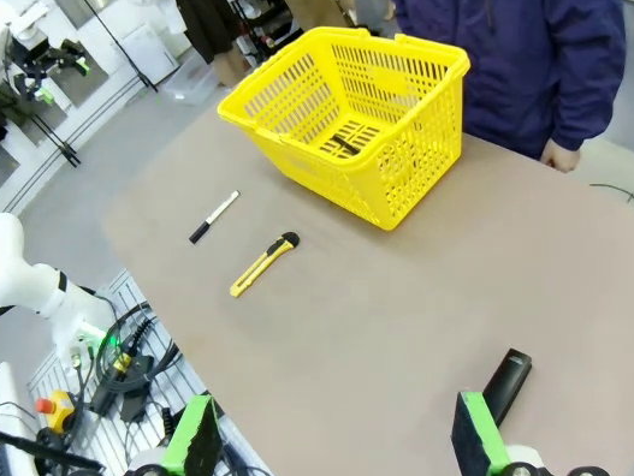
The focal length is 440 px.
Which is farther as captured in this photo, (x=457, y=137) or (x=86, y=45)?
(x=86, y=45)

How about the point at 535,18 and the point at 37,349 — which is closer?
the point at 535,18

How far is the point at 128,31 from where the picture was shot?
3.577 m

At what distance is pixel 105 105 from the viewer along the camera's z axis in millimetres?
3796

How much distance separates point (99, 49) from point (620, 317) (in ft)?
14.260

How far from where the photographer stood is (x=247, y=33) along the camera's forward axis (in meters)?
2.836

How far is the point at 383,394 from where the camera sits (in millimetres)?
513

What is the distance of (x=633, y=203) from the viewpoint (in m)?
1.420

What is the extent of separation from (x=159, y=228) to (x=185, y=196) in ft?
0.304

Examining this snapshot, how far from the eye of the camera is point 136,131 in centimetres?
338.9

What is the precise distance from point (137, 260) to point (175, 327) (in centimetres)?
23.5

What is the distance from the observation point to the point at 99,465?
674mm

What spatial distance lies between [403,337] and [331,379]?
0.110 meters

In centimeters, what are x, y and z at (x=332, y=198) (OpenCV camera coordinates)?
(2.5, -6.3, 70.3)

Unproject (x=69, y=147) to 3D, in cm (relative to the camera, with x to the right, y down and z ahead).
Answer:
(-230.6, -87.6, 357.9)

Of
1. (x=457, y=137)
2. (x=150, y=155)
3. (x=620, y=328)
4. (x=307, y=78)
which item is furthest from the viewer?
(x=150, y=155)

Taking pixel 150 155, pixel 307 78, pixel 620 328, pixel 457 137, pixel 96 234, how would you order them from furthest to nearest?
1. pixel 150 155
2. pixel 96 234
3. pixel 307 78
4. pixel 457 137
5. pixel 620 328

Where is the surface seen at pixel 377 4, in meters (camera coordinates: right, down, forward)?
(0.467, -1.890, 3.159)

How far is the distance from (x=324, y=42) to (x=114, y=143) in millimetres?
3249

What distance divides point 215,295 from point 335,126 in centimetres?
39.6

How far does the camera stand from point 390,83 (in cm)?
70.6

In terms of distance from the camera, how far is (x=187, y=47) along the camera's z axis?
3950 mm

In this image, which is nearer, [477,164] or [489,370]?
[489,370]
